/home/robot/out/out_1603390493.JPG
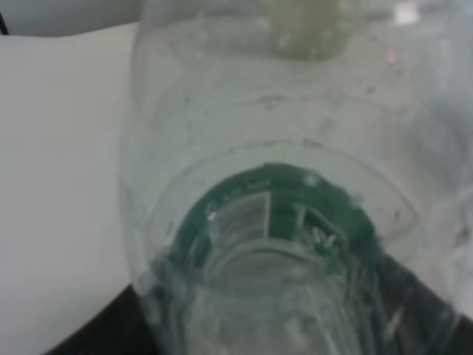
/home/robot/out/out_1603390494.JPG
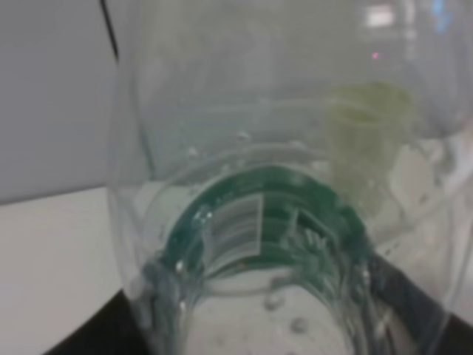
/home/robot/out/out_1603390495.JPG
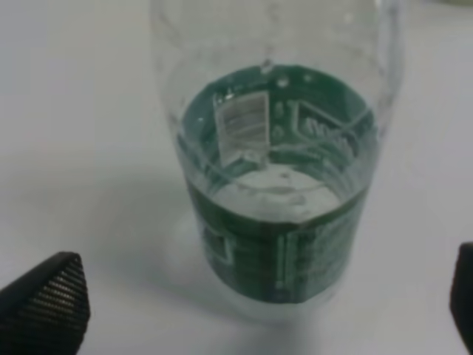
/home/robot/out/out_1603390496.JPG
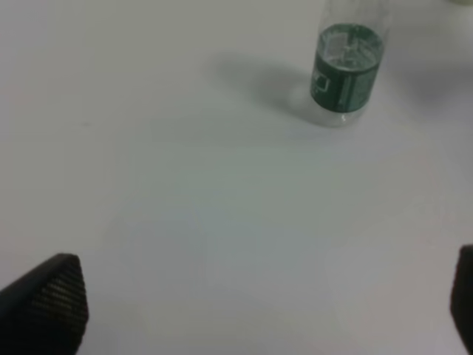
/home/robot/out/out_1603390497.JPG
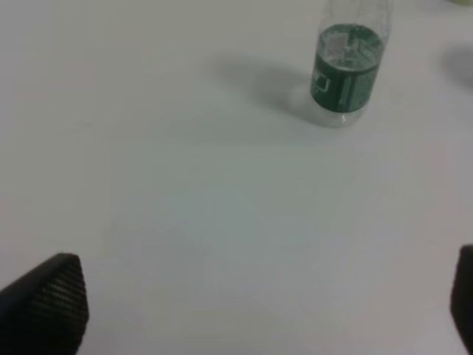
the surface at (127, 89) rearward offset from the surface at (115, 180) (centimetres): 6.1
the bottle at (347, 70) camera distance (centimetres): 36.4
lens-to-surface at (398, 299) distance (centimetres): 32.2
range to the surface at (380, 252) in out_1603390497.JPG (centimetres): 34.4
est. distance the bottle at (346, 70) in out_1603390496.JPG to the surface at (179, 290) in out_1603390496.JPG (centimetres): 21.6
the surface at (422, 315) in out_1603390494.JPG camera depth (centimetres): 9.0
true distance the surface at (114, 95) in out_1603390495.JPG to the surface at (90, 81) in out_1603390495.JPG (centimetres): 2.3
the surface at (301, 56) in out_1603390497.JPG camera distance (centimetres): 47.5
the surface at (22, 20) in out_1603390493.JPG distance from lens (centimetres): 30.7
